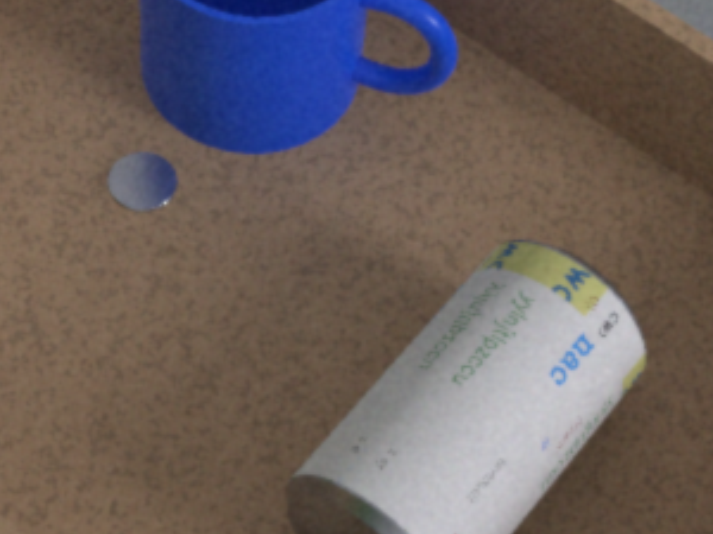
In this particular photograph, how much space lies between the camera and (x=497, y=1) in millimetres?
874

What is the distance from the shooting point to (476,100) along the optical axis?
0.889m

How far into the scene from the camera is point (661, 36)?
824 millimetres

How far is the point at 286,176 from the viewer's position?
2.840ft

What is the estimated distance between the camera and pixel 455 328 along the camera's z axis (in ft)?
2.522

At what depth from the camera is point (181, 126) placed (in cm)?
86.9

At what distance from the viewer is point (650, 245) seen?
0.861 metres
